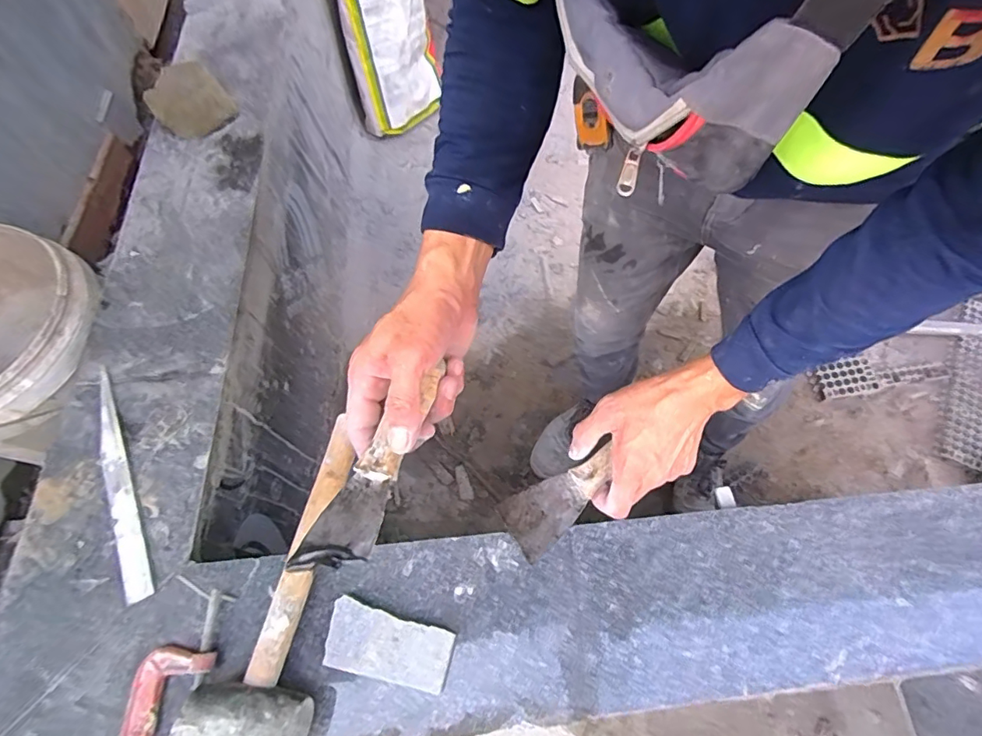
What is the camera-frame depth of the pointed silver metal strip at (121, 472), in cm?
54.5
